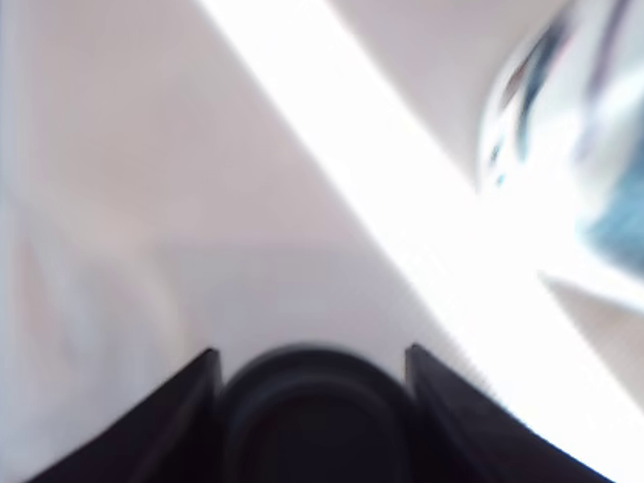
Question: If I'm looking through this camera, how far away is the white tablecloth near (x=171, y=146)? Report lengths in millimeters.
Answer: 160 mm

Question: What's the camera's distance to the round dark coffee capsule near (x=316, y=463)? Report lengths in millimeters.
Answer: 108 mm

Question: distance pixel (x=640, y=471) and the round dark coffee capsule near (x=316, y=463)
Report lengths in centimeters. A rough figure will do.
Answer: 12 cm

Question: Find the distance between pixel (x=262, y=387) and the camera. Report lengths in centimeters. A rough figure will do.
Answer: 11 cm

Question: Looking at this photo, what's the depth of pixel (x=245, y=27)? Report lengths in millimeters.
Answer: 159 mm

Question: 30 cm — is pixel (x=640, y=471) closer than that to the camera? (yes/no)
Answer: Yes

